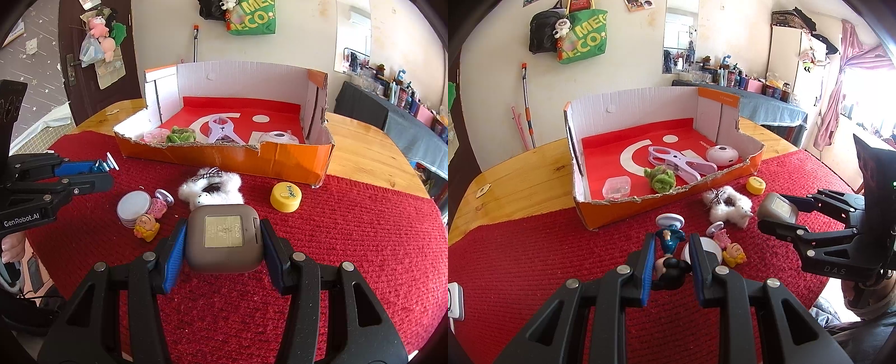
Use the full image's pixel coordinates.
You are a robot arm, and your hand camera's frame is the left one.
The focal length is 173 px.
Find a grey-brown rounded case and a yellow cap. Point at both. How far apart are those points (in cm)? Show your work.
Grey-brown rounded case: at (224, 238), depth ≈ 9.3 cm
Yellow cap: at (285, 196), depth ≈ 14.2 cm
Difference in the image plane ≈ 5.7 cm
Depth difference = 14.2 - 9.3 = 4.9 cm
Total distance = √(difference in the image plane² + depth difference²) = √(5.7² + 4.9²) = 7.5 cm
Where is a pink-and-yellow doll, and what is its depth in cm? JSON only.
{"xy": [149, 224], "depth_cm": 12.4}
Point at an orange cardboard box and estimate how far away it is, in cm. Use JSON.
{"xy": [224, 162], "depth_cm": 17.7}
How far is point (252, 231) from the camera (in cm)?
9.6
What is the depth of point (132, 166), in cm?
20.6
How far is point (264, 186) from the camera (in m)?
0.17
